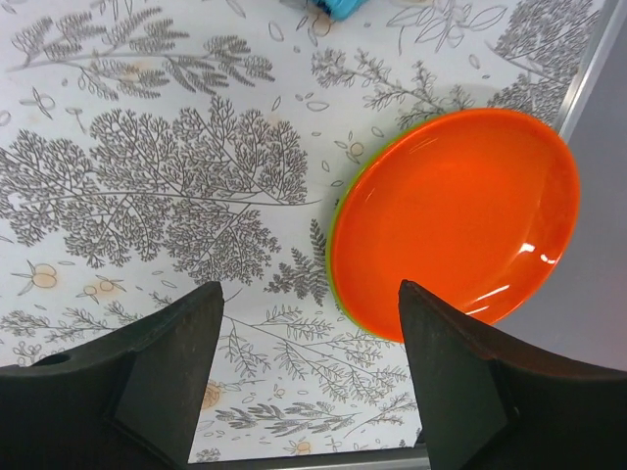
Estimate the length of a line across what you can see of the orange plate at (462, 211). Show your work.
Actual size: about 14.9 cm
Edge pixels: (330, 247), (579, 195)
Size in the image = sqrt((579 - 330)^2 + (247 - 195)^2) = 254 px
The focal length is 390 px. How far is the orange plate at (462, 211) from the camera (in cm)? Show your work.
Depth = focal length * actual size / size in the image = 390 * 14.9 / 254 = 22.9 cm
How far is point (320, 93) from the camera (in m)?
0.193
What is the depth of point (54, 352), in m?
0.223
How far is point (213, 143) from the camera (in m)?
0.192
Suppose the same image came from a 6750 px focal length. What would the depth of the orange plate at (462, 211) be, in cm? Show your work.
Depth = focal length * actual size / size in the image = 6750 * 14.9 / 254 = 396.0 cm
